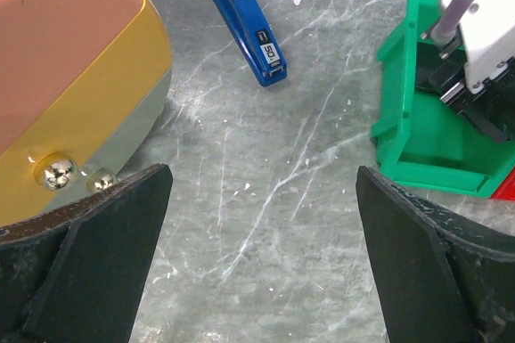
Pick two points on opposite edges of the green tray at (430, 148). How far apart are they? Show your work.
Physical size ≈ 17.8 cm
Opposite edges: (384, 41), (469, 194)
Apparent size = √((469 − 384)² + (194 − 41)²) = 175 px
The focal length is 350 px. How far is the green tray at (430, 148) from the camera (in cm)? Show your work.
Distance from the camera = focal length × physical size / apparent size = 350 × 17.8 / 175 = 35.6 cm
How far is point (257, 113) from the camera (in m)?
0.375
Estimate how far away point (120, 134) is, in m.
0.273
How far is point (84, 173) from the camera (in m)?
0.261
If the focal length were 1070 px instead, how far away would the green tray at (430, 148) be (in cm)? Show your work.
Distance from the camera = focal length × physical size / apparent size = 1070 × 17.8 / 175 = 108.8 cm
